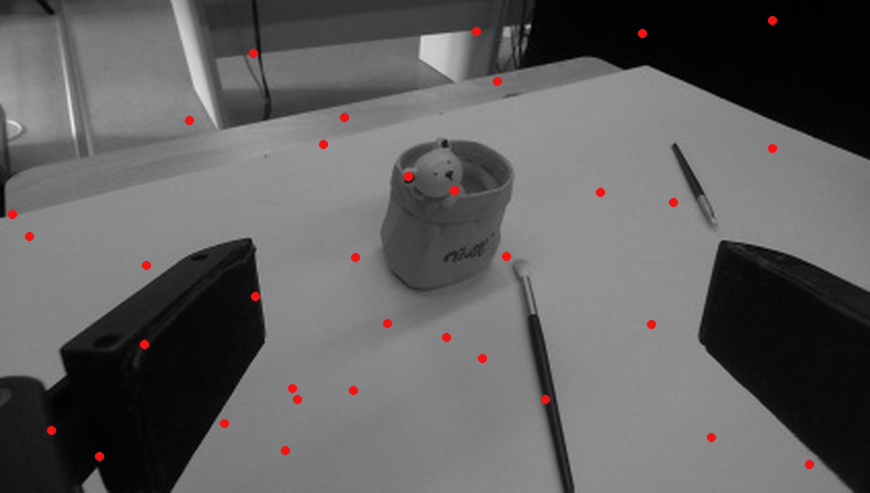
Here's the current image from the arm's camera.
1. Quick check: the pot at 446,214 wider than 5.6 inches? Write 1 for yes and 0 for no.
0
